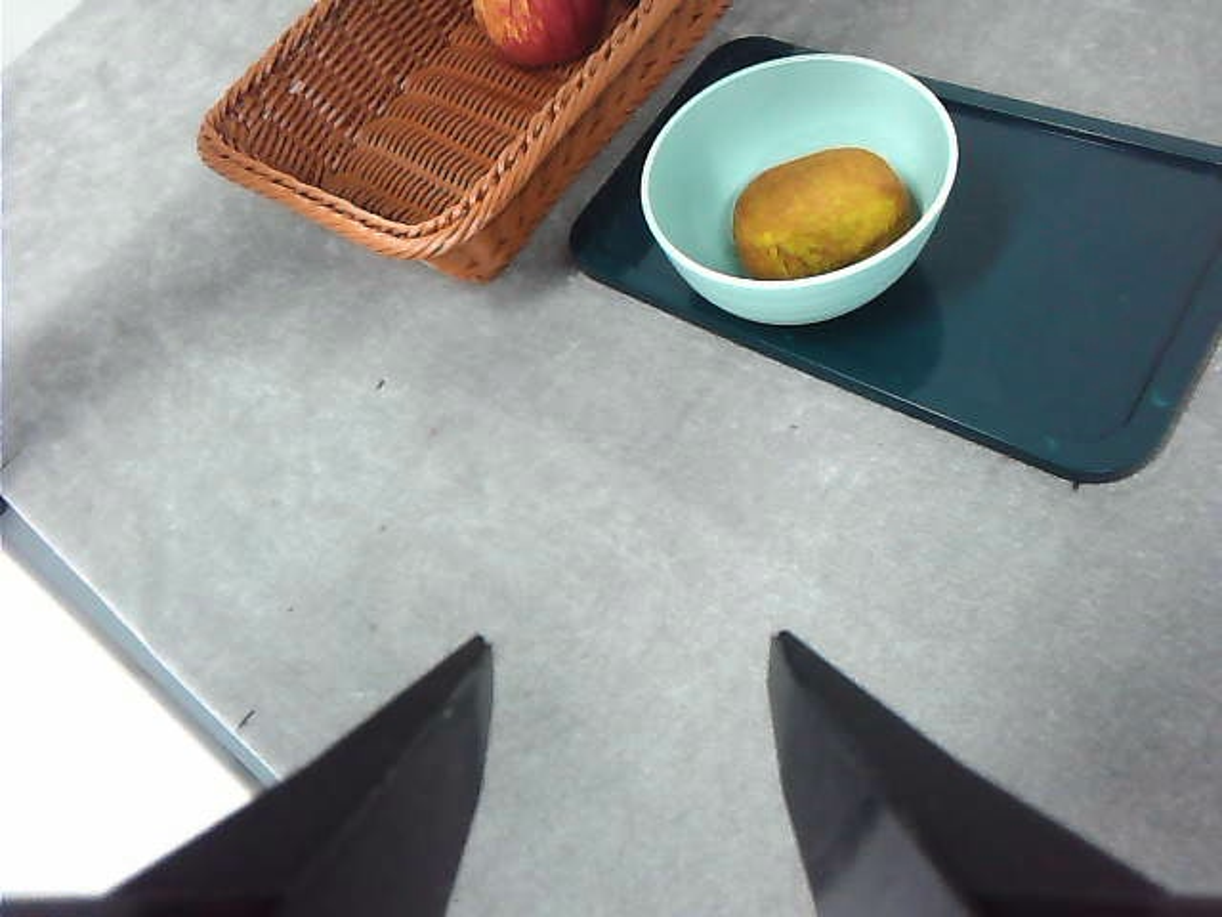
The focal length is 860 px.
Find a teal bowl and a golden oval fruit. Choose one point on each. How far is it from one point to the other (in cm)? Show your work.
Teal bowl: at (797, 90), depth ≈ 37.0 cm
Golden oval fruit: at (821, 213), depth ≈ 33.6 cm
Difference in the image plane ≈ 6.2 cm
Depth difference = 37.0 - 33.6 = 3.4 cm
Total distance = sqrt(difference in the image plane^2 + depth difference^2) = sqrt(6.2^2 + 3.4^2) = 7.1 cm
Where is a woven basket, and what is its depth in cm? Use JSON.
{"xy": [382, 136], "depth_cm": 48.7}
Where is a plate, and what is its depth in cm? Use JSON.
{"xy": [1089, 285], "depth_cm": 34.2}
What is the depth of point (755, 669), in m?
0.308
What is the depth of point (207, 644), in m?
0.368
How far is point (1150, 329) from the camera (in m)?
0.327
